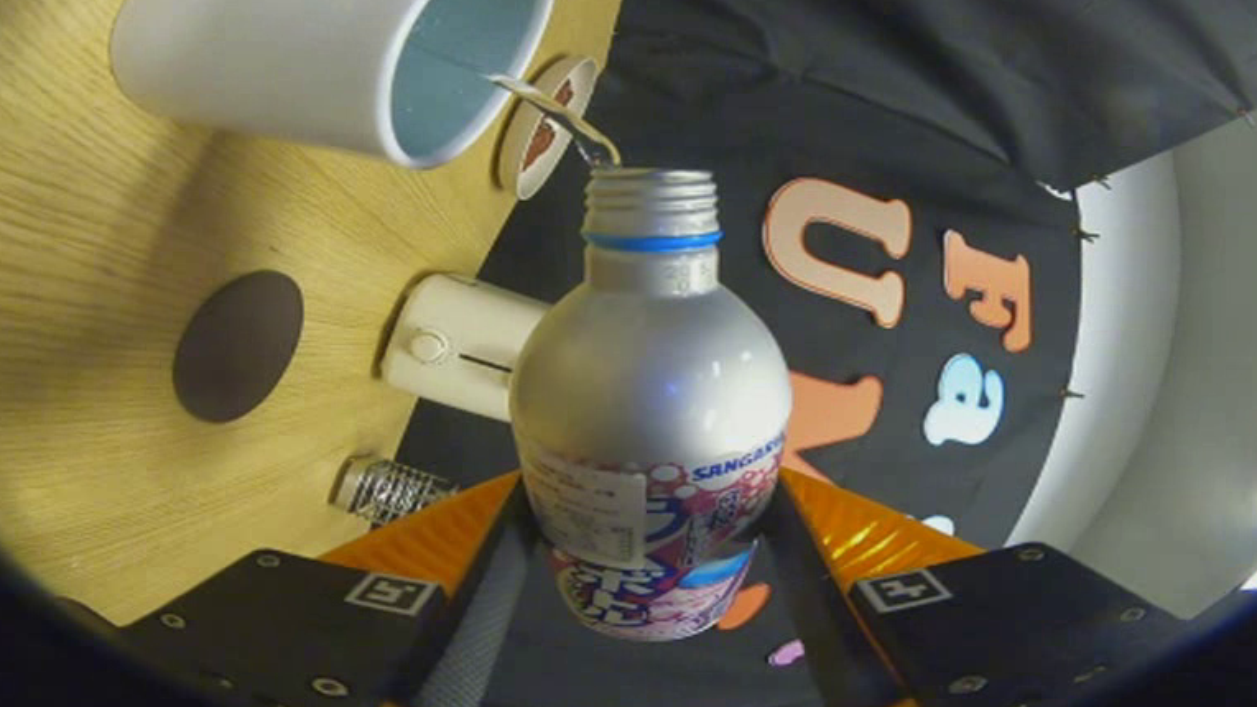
Q1. If the photo were rotated 90 degrees clockwise, which would be further left: the white cup seen at (316,32) or the bottle seen at (654,398)?
A1. the bottle

Q2. If a radar at the camera scanned the scene, which of the bottle seen at (654,398) or the white cup seen at (316,32) would give the shorter echo delay?
A2. the white cup

Q3. Two claims: the bottle seen at (654,398) is to the left of the white cup seen at (316,32), or the bottle seen at (654,398) is to the right of the white cup seen at (316,32), from the camera's view. Which direction appears in the true claim: right or left?
A3. right

Q4. When passing the white cup seen at (316,32) over to the bottle seen at (654,398), does the object travel leftward in the photo?
A4. no

Q5. In standard image coordinates, where y grows downward, which of the white cup seen at (316,32) or the bottle seen at (654,398) has the larger y value?
A5. the bottle

